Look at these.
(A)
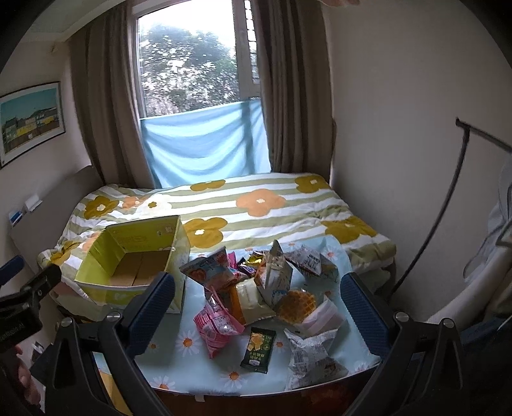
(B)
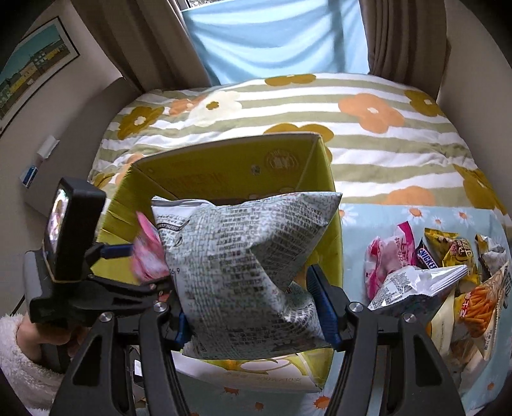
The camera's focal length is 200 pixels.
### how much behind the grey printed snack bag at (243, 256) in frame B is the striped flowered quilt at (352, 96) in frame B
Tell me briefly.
60.7 cm.

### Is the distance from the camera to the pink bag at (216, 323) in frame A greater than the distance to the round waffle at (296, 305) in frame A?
no

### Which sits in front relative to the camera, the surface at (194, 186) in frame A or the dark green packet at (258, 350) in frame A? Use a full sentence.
Pretty sure it's the dark green packet at (258, 350) in frame A.

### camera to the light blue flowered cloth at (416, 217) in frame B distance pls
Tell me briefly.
I'd say 25.7 cm.

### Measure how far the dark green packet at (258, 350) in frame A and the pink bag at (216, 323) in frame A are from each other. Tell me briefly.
I'd say 10.8 cm.

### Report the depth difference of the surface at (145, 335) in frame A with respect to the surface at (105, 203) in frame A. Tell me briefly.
About -111.1 cm.

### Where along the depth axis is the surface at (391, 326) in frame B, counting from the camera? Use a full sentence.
The surface at (391, 326) in frame B sits about 6.0 cm away.

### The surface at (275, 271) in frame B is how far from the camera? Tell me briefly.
Roughly 8.3 cm.

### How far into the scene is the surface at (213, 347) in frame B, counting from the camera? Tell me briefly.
Somewhere near 7.7 cm.

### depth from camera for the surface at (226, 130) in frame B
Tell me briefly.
That's 76.3 cm.

